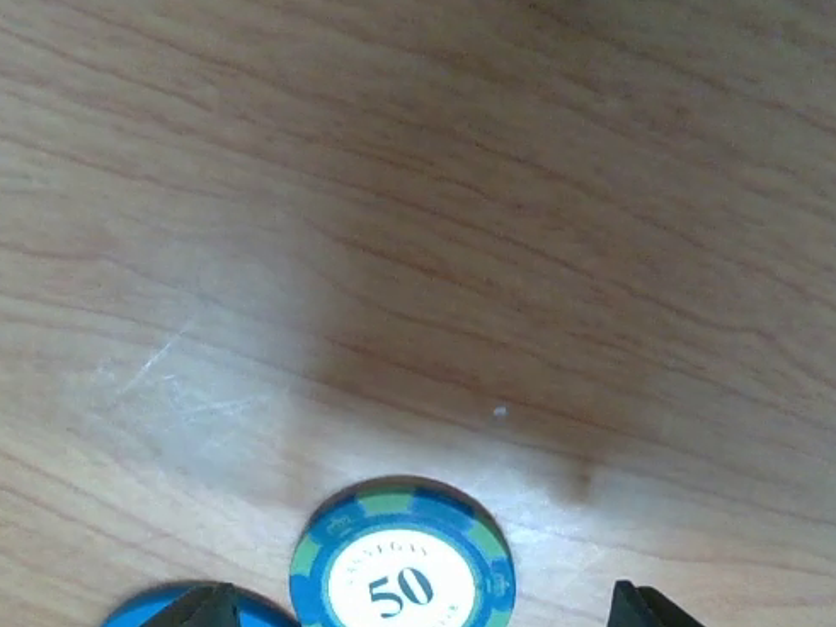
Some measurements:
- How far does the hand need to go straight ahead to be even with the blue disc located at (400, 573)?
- 18 millimetres
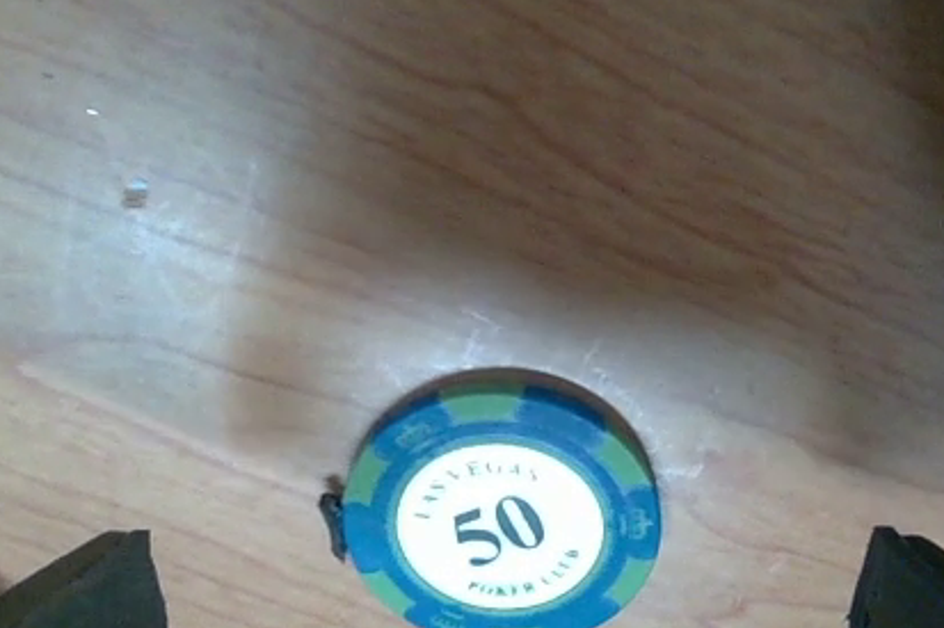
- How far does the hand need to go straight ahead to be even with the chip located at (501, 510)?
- 15 millimetres
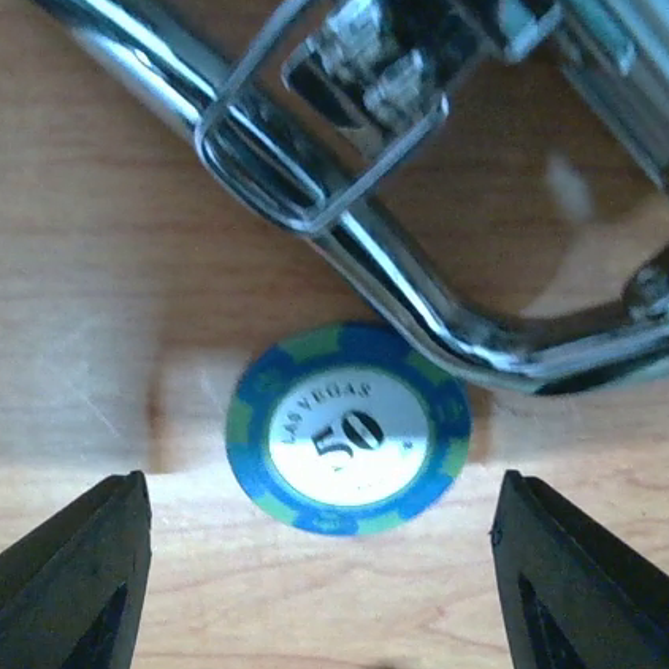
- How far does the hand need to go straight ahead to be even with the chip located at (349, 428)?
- 9 millimetres
